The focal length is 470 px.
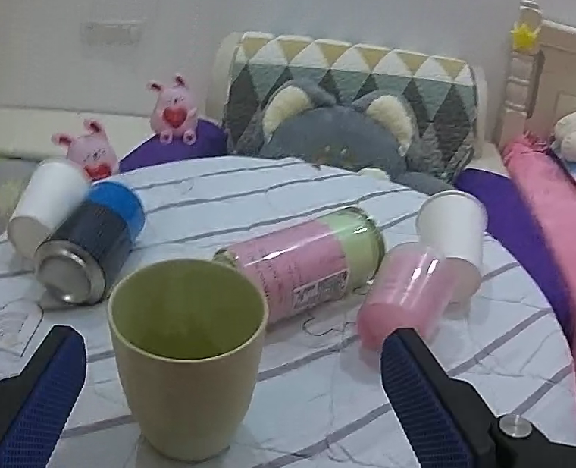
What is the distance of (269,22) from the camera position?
49.88 inches

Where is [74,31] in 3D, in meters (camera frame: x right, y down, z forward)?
(-0.729, -0.704, 1.393)

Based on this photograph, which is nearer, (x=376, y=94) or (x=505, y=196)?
(x=505, y=196)

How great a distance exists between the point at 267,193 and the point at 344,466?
1.174 ft

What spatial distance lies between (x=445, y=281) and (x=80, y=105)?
1.568m

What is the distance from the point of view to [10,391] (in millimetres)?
79

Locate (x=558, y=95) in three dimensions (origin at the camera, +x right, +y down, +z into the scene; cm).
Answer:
(79.6, -38.4, 115.3)

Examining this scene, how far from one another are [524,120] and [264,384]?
1.217 meters

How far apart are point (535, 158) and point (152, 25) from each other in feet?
3.984

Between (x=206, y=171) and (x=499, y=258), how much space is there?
0.369 meters

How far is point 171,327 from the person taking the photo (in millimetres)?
258

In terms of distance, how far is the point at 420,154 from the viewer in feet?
3.574

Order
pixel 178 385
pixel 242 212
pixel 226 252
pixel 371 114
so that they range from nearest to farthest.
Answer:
pixel 178 385, pixel 226 252, pixel 242 212, pixel 371 114

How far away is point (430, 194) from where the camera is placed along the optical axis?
97.4 centimetres

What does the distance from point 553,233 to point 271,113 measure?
2.315 feet

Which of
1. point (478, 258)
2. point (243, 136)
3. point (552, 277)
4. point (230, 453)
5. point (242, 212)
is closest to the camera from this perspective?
point (230, 453)

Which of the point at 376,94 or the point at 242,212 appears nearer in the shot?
the point at 242,212

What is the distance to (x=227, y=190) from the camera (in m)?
0.548

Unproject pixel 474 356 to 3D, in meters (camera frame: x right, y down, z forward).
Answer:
(0.147, 0.096, 0.337)

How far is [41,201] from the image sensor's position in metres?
0.385

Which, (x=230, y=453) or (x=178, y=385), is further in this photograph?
(x=230, y=453)

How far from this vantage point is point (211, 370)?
0.196m

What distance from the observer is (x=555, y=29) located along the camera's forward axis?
3.440 ft
